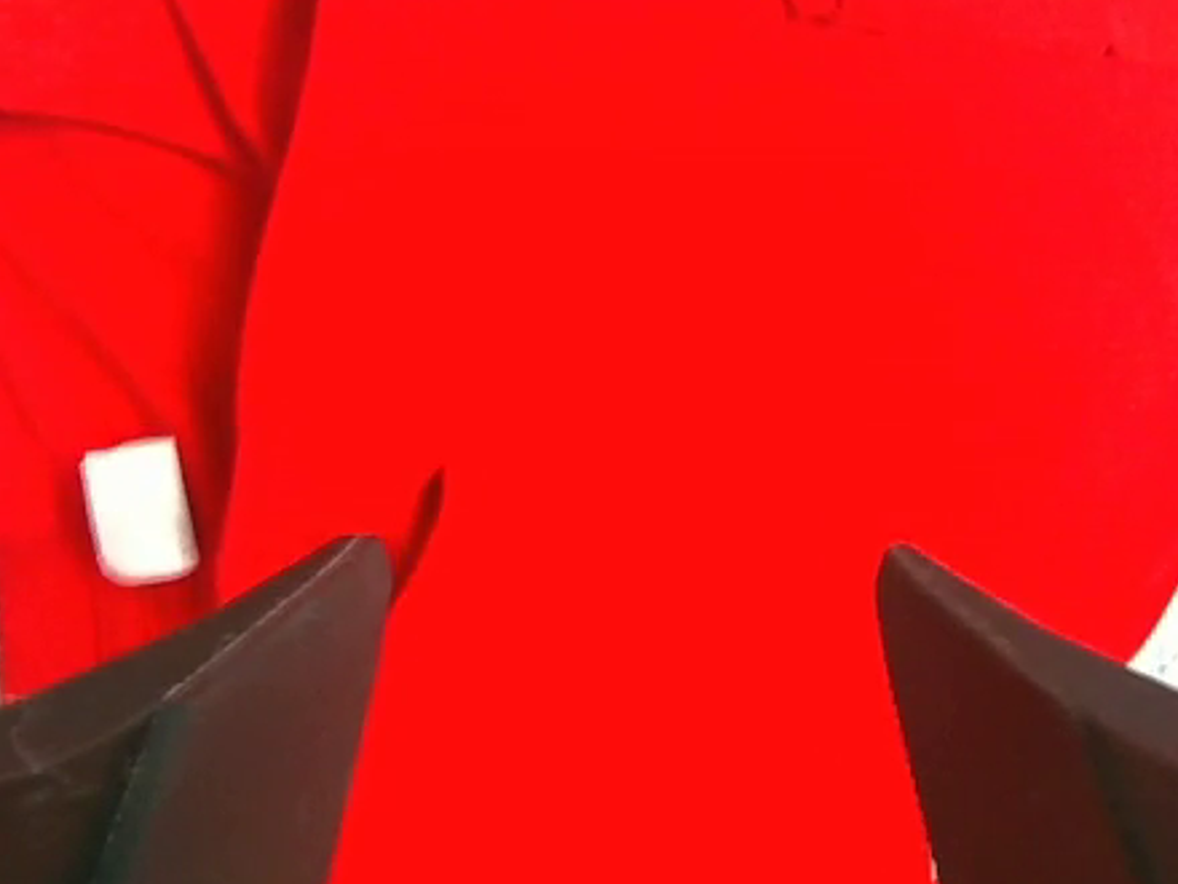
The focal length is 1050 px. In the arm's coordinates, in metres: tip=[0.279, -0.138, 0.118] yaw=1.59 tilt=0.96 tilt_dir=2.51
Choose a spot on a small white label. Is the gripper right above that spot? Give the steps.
Small white label: pixel (132, 480)
Spot straight below the gripper: (332, 464)
Offset right in the picture ≈ -0.039 m
Offset up in the picture ≈ 0.002 m
Picture right, in the arm's axes = (cos(yaw), sin(yaw)) = (cos(1.59), sin(1.59)) = (-0.019, 1.000)
Picture up, in the arm's axes = (-sin(yaw), cos(yaw)) = (-1.000, -0.019)
Move = offset right * picture right + offset up * picture up = -0.039 * (-0.019, 1.000) + 0.002 * (-1.000, -0.019) = (-0.001, -0.039) m
Target = tip + move = (0.279, -0.138) + (-0.001, -0.039) = (0.278, -0.177) m
Length of the move = sqrt((-0.001)^2 + (-0.039)^2) = 0.039 m
Lined up (within 0.02 m)? 0.039 >= 0.02, so no
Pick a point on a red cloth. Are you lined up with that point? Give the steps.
Red cloth: pixel (793, 183)
Spot straight below the gripper: (332, 464)
Offset right in the picture ≈ 0.139 m
Offset up in the picture ≈ 0.063 m
Picture right, in the arm's axes = (cos(yaw), sin(yaw)) = (cos(1.59), sin(1.59)) = (-0.019, 1.000)
Picture up, in the arm's axes = (-sin(yaw), cos(yaw)) = (-1.000, -0.019)
Move = offset right * picture right + offset up * picture up = 0.139 * (-0.019, 1.000) + 0.063 * (-1.000, -0.019) = (-0.066, 0.138) m
Target = tip + move = (0.279, -0.138) + (-0.066, 0.138) = (0.213, 0.000) m
Length of the move = sqrt((-0.066)^2 + 0.138^2) = 0.153 m
Lined up (within 0.02 m)? 0.153 >= 0.02, so no
